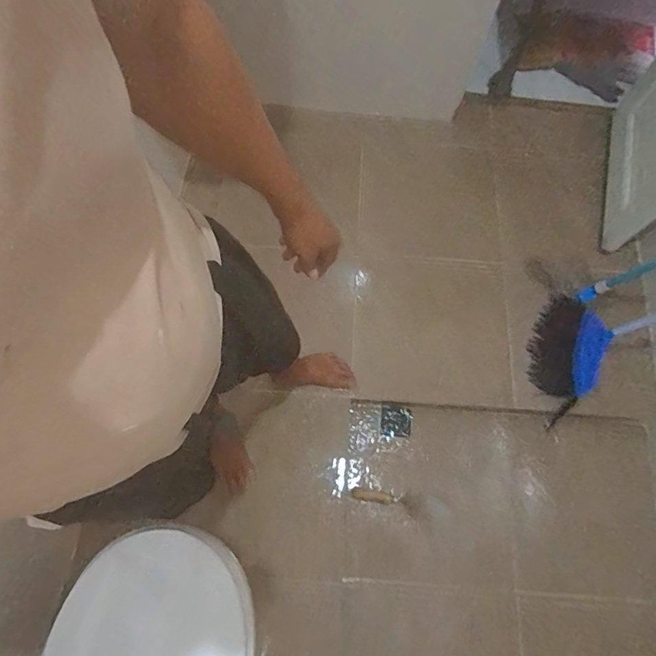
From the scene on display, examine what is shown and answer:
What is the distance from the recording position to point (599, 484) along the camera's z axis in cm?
134.3

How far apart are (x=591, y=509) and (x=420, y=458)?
52.9 centimetres

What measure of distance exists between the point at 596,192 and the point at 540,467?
1048 mm

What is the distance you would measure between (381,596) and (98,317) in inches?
48.65

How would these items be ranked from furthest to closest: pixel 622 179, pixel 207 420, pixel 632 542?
pixel 622 179 > pixel 632 542 > pixel 207 420

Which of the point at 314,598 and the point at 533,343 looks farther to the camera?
the point at 533,343

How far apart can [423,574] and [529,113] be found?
178.9 cm

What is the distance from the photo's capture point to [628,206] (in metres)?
1.563

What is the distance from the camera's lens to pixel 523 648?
1134 millimetres

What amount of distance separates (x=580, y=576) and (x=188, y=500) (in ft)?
3.628

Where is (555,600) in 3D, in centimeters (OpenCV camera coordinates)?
(62.4, 74.8, 119.2)

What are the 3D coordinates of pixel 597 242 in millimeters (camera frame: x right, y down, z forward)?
(969, -305, 1571)

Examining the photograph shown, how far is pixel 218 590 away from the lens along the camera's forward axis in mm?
799

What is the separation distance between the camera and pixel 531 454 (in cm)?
136.1

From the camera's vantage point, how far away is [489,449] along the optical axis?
53.88 inches

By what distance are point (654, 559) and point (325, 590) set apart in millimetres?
937

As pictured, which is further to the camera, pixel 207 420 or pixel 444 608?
pixel 444 608

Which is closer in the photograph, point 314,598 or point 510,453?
point 314,598

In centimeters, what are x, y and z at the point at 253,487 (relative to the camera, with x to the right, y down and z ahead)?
(-21.7, 46.6, 126.6)

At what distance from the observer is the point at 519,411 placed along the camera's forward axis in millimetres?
1378

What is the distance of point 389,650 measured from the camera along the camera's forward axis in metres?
1.121

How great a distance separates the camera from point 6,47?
0.139 m

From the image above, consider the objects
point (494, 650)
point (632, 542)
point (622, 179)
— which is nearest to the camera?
point (494, 650)
